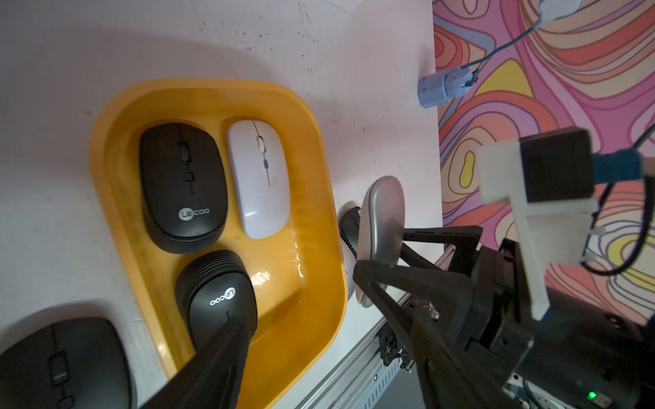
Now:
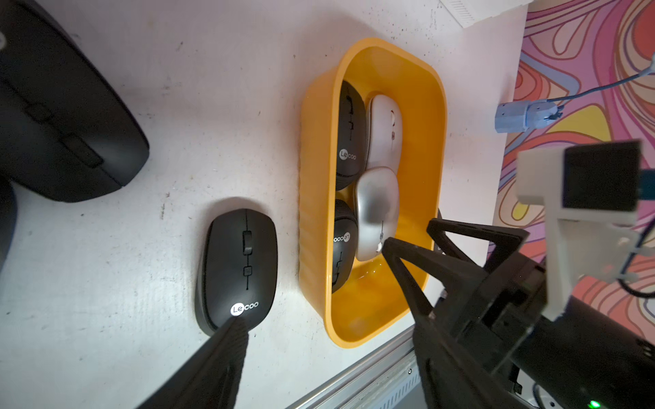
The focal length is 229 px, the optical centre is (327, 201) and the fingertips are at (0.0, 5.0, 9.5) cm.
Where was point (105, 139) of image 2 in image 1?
out of view
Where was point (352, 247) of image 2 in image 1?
[245, 300]
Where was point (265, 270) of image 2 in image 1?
[105, 383]
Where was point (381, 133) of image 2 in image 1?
[249, 166]
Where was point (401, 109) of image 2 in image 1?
[275, 129]
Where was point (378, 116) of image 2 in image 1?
[240, 148]
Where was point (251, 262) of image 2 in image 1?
[70, 390]
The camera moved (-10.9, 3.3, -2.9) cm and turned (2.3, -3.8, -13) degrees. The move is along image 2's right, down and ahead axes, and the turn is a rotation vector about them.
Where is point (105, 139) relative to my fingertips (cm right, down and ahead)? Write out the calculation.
Match in image 1: out of view, so can't triangulate
Estimated depth ≈ 11.8 cm
Right of the camera ≈ -11.5 cm
Down from the camera ≈ -3.0 cm
From the fingertips = (right, down, depth) - fingertips = (-11.5, -3.0, 11.8) - (0.0, 5.0, 9.5) = (-11.5, -8.0, 2.3) cm
Between the fingers? no
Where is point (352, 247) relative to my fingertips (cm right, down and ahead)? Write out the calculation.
Match in image 1: (245, 300)
Lens distortion: small
With the camera's turn undone = (245, 300) rotated by (-2.3, 3.8, 13) degrees = (240, 289)
Disparity in x = 240 - 352 = -112 px
Pixels from centre = 240 - 327 = -87 px
Depth = (focal length * move right - pixels from centre * move ahead) / disparity = (229 * (-10.9) - (-87) * (-2.9)) / (-112) = (-2496.1 - 252.3) / (-112) = -2748.4 / (-112) = 24.5 cm
Right of the camera ≈ 2.6 cm
Down from the camera ≈ 4.7 cm
From the fingertips = (right, down, depth) - fingertips = (2.6, 4.7, 24.5) - (0.0, 5.0, 9.5) = (2.6, -0.3, 15.0) cm
Between the fingers? no
